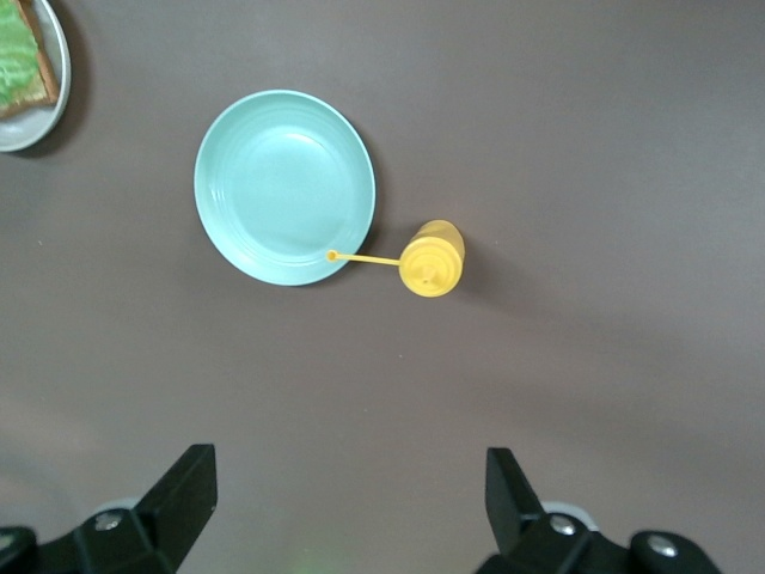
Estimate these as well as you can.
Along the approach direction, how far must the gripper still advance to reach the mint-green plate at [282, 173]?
~35.3 cm
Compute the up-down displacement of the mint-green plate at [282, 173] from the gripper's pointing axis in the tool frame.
up 14.4 cm
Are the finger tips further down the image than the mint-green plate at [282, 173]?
yep
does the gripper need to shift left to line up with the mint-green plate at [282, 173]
yep
